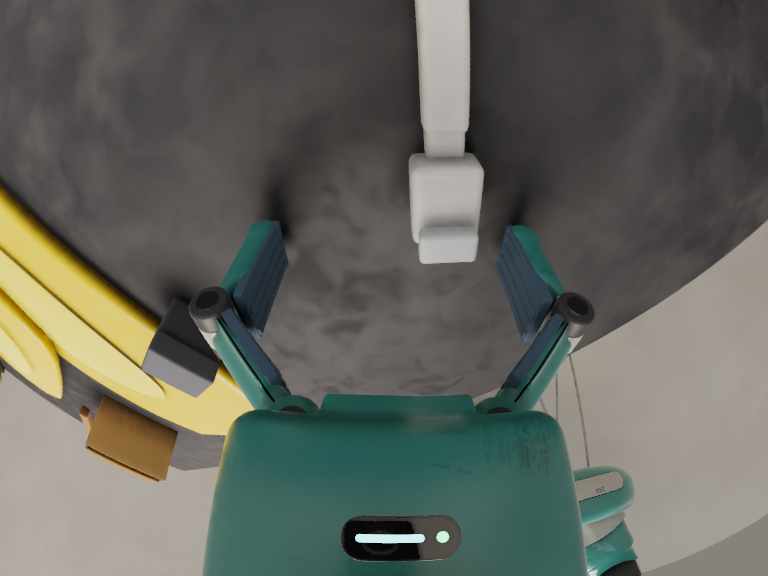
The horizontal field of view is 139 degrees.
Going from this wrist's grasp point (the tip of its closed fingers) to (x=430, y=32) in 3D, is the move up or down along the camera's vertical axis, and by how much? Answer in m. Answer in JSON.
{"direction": "up", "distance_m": 0.056}

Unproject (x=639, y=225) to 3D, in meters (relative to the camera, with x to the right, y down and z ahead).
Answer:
(0.137, -0.034, 0.129)

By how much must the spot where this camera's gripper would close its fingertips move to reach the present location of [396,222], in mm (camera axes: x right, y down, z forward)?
(1, -9, 2)

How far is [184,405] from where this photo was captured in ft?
0.896

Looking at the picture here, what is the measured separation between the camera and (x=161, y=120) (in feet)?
0.318

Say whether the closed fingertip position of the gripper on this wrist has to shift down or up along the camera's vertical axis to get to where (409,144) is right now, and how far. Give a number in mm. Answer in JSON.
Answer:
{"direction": "up", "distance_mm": 35}

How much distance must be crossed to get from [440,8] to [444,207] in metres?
0.069

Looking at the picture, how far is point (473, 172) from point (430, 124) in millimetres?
22

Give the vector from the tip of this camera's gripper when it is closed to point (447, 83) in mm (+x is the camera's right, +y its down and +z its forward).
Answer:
(16, -45, -51)

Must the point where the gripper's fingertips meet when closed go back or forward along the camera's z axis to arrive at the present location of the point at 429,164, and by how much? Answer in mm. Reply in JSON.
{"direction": "back", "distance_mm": 32}

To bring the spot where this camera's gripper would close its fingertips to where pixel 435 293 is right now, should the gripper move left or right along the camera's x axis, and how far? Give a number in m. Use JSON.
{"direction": "right", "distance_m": 0.024}

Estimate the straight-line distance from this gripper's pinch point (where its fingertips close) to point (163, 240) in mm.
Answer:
124

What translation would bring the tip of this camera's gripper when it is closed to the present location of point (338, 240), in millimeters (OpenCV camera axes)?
(-25, -2, 9)

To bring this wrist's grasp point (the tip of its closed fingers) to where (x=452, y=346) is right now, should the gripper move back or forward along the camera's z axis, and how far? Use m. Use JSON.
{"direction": "forward", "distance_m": 0.068}

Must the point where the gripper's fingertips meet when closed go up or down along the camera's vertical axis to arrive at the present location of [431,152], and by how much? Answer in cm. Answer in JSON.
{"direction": "up", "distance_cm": 2.8}

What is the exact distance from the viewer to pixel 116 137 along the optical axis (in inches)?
3.85

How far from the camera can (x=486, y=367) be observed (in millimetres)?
223

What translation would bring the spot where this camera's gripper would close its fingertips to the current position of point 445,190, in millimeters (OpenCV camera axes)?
(17, -14, -29)

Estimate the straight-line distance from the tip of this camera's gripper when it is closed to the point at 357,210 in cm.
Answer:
2.1
